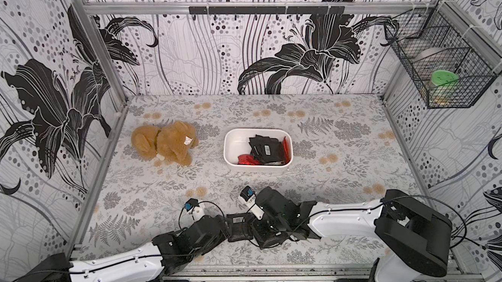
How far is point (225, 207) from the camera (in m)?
0.916
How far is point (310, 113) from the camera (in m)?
1.179
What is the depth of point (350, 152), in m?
1.053
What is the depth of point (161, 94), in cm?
125.8
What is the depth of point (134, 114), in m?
1.178
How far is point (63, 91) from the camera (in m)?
0.864
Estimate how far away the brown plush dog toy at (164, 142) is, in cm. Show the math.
Real size ≈ 13.3 cm
Edge pixels: (160, 159), (168, 124)
Size in pixels = √((168 − 160)² + (159 − 124)²) = 36 px
Focal length ≈ 280 px
Distance = focal length × real size ÷ size in pixels = 280 × 13.3 ÷ 36 = 103.4 cm
